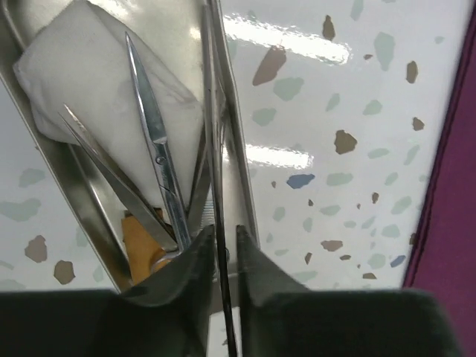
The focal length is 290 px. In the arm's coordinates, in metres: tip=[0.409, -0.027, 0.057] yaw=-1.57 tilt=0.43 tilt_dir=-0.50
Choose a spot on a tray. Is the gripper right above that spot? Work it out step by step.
Tray: at (75, 193)
Spot straight below the gripper: (217, 197)
Gap right in the image ≈ -0.077 m
Gap up in the image ≈ 0.011 m
Image right, in the arm's axes = (cos(yaw), sin(yaw)) = (cos(-1.57), sin(-1.57)) = (0.001, -1.000)
Image up, in the arm's axes = (-sin(yaw), cos(yaw)) = (1.000, 0.001)
Move = gap right × image right + gap up × image up = -0.077 × (0.001, -1.000) + 0.011 × (1.000, 0.001) = (0.011, 0.077) m
Goal = tip + move = (0.409, -0.027) + (0.011, 0.077) = (0.420, 0.050) m
Length of the move = √(0.011² + 0.077²) = 0.078 m
Lined up (within 0.02 m)? 0.078 ≥ 0.02, so no
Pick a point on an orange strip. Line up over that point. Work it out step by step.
Orange strip: at (142, 246)
Spot straight below the gripper: (217, 197)
Gap right in the image ≈ -0.048 m
Gap up in the image ≈ -0.032 m
Image right, in the arm's axes = (cos(yaw), sin(yaw)) = (cos(-1.57), sin(-1.57)) = (0.001, -1.000)
Image up, in the arm's axes = (-sin(yaw), cos(yaw)) = (1.000, 0.001)
Move = gap right × image right + gap up × image up = -0.048 × (0.001, -1.000) + (-0.032) × (1.000, 0.001) = (-0.032, 0.048) m
Goal = tip + move = (0.409, -0.027) + (-0.032, 0.048) = (0.377, 0.021) m
Length of the move = √((-0.032)² + 0.048²) = 0.058 m
Lined up before moving (within 0.02 m)? 0.058 ≥ 0.02, so no
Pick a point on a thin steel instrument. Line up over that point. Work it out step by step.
Thin steel instrument: at (212, 111)
Spot straight below the gripper: (217, 197)
Gap right in the image ≈ 0.000 m
Gap up in the image ≈ 0.051 m
Image right, in the arm's axes = (cos(yaw), sin(yaw)) = (cos(-1.57), sin(-1.57)) = (0.001, -1.000)
Image up, in the arm's axes = (-sin(yaw), cos(yaw)) = (1.000, 0.001)
Move = gap right × image right + gap up × image up = 0.000 × (0.001, -1.000) + 0.051 × (1.000, 0.001) = (0.051, 0.000) m
Goal = tip + move = (0.409, -0.027) + (0.051, 0.000) = (0.460, -0.027) m
Length of the move = √(0.051² + 0.000²) = 0.051 m
Lined up before moving (within 0.02 m)? 0.051 ≥ 0.02, so no
